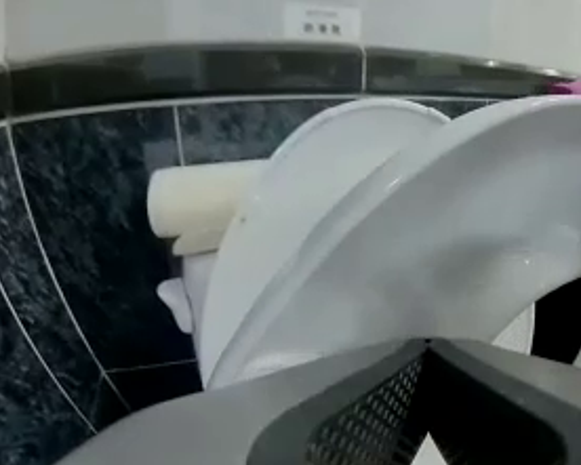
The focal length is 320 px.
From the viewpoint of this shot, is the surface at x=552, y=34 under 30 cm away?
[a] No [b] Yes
a

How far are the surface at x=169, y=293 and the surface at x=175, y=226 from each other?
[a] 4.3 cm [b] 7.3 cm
b

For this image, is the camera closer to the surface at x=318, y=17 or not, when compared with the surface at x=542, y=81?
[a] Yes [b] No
a

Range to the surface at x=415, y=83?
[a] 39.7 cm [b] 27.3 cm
a

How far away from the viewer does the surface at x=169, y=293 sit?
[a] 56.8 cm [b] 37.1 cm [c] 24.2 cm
b

